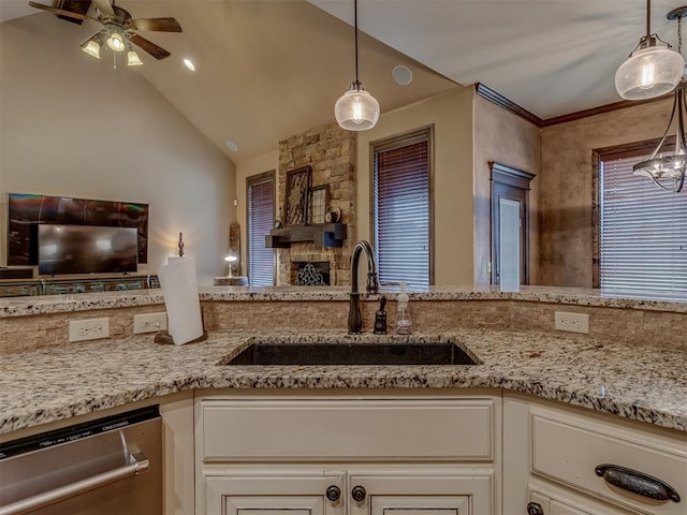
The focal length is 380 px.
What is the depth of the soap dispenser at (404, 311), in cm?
152.1
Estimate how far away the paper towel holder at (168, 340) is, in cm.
138.9
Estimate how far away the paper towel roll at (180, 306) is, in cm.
138.1
